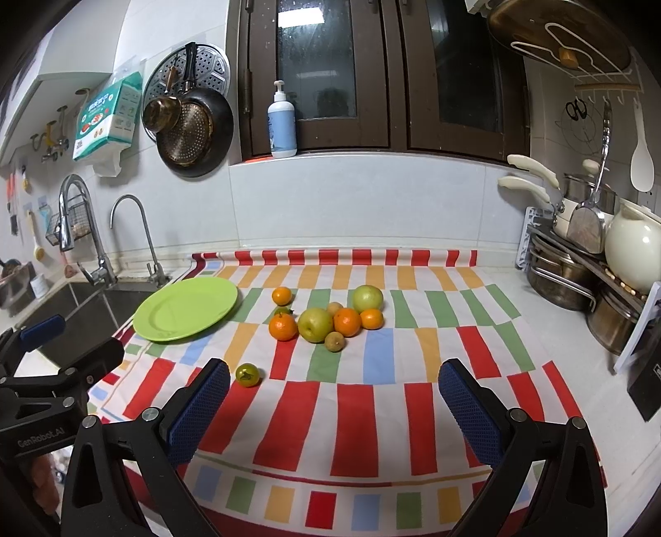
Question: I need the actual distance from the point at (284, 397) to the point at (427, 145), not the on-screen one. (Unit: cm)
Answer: 59.3 cm

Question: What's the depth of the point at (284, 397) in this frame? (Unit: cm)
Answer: 27.4 cm

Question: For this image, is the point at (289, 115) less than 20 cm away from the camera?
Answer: No

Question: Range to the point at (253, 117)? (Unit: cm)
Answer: 51.3 cm

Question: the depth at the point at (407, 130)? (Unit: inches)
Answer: 20.0 in

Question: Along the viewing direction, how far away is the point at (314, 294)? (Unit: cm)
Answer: 47.6 cm

